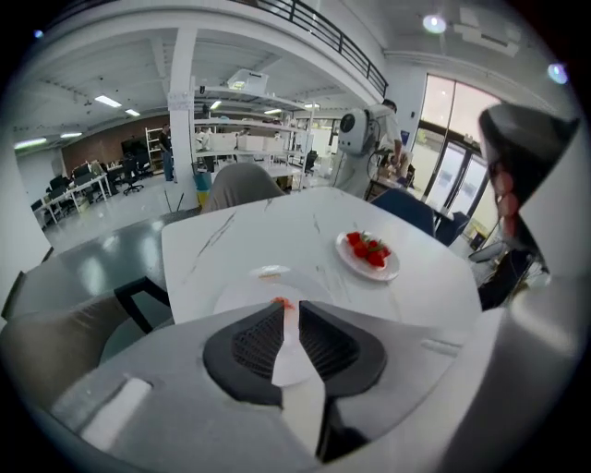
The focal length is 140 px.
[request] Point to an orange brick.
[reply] I can't find the orange brick in this picture.
[request] Need depth of pixel (210, 194) from the camera.
[reply] 57.0 centimeters.
[request] How far is pixel (185, 151) from the plate near (242, 293)?
[reply] 195.7 centimeters.
